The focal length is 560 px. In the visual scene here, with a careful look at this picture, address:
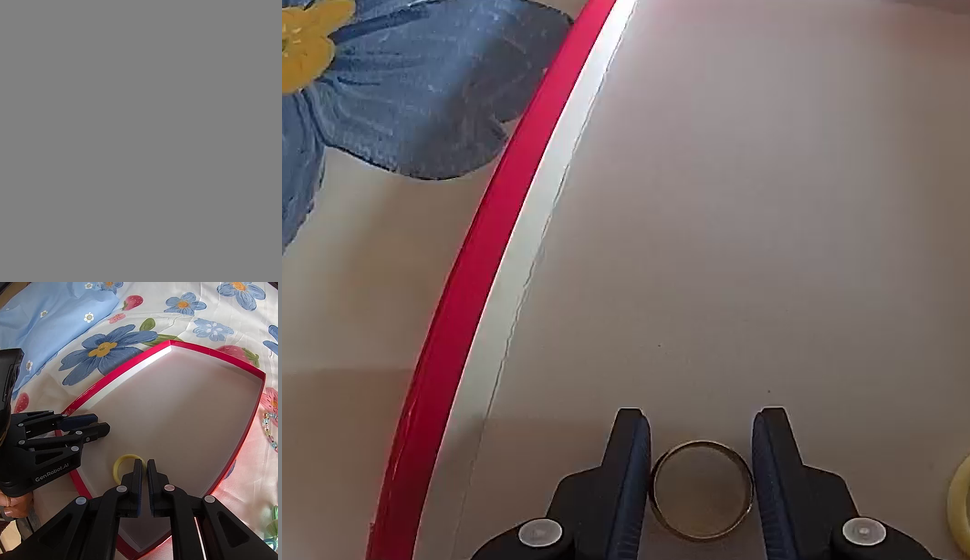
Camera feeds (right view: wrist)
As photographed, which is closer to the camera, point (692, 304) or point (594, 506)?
point (594, 506)

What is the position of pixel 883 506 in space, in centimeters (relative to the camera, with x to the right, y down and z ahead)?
(5.8, 5.3, 11.3)

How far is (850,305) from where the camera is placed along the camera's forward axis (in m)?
0.143

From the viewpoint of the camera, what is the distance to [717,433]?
0.418 feet

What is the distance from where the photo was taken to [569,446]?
0.419 ft

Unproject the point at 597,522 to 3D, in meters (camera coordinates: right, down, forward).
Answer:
(-0.005, 0.038, 0.083)

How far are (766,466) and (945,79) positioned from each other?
184mm

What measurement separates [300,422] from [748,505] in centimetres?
11.4

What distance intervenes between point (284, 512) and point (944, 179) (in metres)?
0.220

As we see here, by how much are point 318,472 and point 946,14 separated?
30.6cm

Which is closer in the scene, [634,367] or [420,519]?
[420,519]

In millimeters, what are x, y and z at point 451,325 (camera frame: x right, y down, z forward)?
(-40, 10, 125)

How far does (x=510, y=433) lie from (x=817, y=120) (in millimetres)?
143

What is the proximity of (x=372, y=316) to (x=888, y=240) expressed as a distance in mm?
149

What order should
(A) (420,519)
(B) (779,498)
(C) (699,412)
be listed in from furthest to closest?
(C) (699,412), (A) (420,519), (B) (779,498)

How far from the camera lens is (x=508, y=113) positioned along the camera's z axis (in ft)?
0.615

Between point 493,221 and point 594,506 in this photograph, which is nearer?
point 594,506

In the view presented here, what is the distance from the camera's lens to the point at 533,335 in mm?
145

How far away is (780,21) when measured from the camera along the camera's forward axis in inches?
8.60

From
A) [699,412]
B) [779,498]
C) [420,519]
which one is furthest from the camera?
[699,412]

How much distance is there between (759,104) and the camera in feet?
0.622

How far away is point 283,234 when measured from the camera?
0.158 meters

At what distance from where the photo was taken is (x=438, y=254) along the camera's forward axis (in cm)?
15.6
